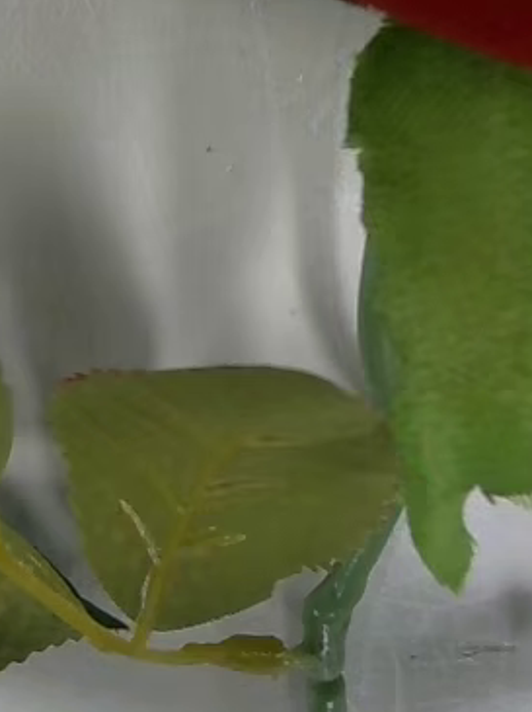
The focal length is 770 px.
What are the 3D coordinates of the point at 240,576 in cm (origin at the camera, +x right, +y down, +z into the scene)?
(-0.3, 2.4, 8.8)

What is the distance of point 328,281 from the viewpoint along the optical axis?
0.087 meters

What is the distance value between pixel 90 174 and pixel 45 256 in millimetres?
11

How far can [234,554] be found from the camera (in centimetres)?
8.6

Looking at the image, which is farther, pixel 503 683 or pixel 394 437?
pixel 503 683

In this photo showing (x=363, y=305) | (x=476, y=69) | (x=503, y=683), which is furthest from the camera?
(x=503, y=683)

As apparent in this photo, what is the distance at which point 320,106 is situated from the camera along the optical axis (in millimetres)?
78

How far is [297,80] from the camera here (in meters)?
0.077

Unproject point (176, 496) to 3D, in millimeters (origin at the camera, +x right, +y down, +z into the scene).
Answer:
(-9, 14, 82)

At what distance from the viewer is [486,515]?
0.102 m

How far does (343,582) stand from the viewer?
10.7 cm

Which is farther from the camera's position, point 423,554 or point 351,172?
point 423,554

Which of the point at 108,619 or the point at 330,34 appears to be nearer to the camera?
the point at 330,34

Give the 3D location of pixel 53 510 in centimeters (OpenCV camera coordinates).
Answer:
(-2.8, 2.0, 10.2)

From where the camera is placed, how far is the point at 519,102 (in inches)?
2.67

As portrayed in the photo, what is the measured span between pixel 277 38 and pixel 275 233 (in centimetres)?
2.1

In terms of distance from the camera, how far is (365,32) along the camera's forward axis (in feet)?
0.243

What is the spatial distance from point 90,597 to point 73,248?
5.0cm

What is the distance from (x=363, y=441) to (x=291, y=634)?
41mm

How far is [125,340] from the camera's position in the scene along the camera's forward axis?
9.1 cm

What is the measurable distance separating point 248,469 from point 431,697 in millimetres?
57

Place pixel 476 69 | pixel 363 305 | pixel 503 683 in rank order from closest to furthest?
1. pixel 476 69
2. pixel 363 305
3. pixel 503 683
